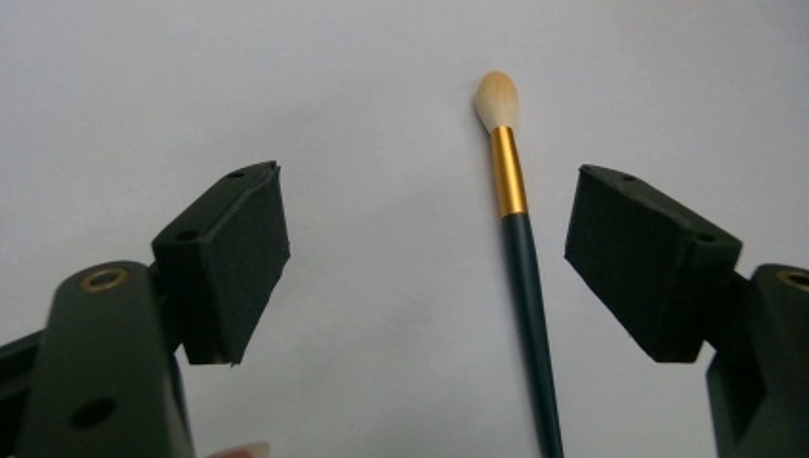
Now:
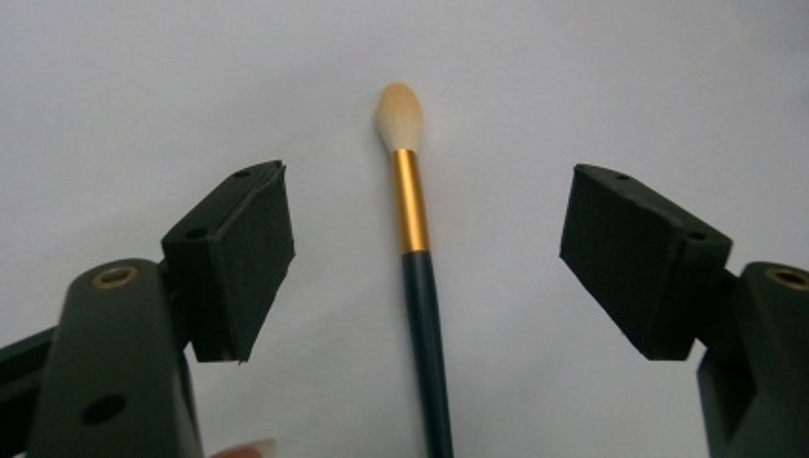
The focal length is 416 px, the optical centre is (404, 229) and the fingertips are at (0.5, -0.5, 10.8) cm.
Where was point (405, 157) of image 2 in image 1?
[505, 133]
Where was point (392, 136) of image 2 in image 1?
[493, 115]
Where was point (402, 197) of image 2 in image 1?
[503, 167]
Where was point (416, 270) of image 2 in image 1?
[518, 228]
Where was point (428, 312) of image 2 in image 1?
[529, 264]
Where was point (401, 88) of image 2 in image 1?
[500, 76]
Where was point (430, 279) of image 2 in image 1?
[530, 238]
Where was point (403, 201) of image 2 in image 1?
[504, 171]
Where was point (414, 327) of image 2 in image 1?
[516, 279]
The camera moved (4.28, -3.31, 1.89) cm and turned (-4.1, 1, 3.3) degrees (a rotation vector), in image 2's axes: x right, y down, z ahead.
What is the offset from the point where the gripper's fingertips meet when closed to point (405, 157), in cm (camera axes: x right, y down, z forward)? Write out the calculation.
Same point in image 1: (505, 133)
Lens distortion: small
Corrected for the turn = (505, 133) rotated by (4.1, -1, -3.3) degrees = (493, 96)
Parallax in x = 493 - 405 = 88 px
Pixels from centre = 493 - 404 = 89 px
Depth = (focal length * move right - pixels from centre * move ahead) / parallax = (416 * 4.28 - 89 * 1.89) / 88 = (1780.48 - 168.21) / 88 = 1612.27 / 88 = 18.3 cm
Right of the camera = (x - centre x) * depth / focal length = (405 - 404) * 18.3 / 416 = 0.0 cm
Down from the camera = (y - centre y) * depth / focal length = (157 - 229) * 18.3 / 416 = -3.2 cm
From the fingertips = (right, down, depth) - fingertips = (0.0, -3.2, 18.3) - (0.5, -0.5, 10.8) = (-0.5, -2.7, 7.5) cm
Between the fingers? no
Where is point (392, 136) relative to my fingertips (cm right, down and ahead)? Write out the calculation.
Same point in image 1: (493, 115)
Lens distortion: small
Corrected for the turn = (493, 115) rotated by (4.1, -1, -3.3) degrees = (480, 78)
Parallax in x = 480 - 392 = 88 px
Pixels from centre = 480 - 404 = 76 px
Depth = (focal length * move right - pixels from centre * move ahead) / parallax = (416 * 4.28 - 76 * 1.89) / 88 = (1780.48 - 143.64) / 88 = 1636.84 / 88 = 18.6 cm
Right of the camera = (x - centre x) * depth / focal length = (392 - 404) * 18.6 / 416 = -0.5 cm
Down from the camera = (y - centre y) * depth / focal length = (136 - 229) * 18.6 / 416 = -4.2 cm
From the fingertips = (right, down, depth) - fingertips = (-0.5, -4.2, 18.6) - (0.5, -0.5, 10.8) = (-1.0, -3.7, 7.8) cm
Between the fingers? no
